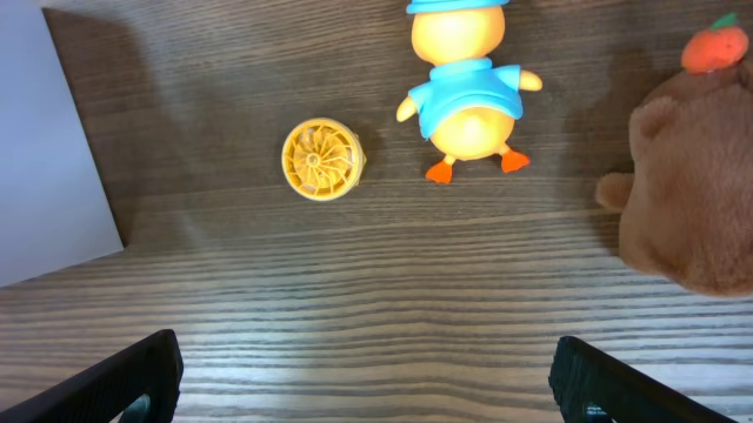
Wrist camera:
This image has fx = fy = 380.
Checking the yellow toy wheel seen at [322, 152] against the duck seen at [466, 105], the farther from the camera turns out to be the yellow toy wheel.
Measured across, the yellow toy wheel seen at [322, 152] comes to 5.1 centimeters.
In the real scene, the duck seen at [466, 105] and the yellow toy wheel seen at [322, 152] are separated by 9.1 centimeters, point to point.
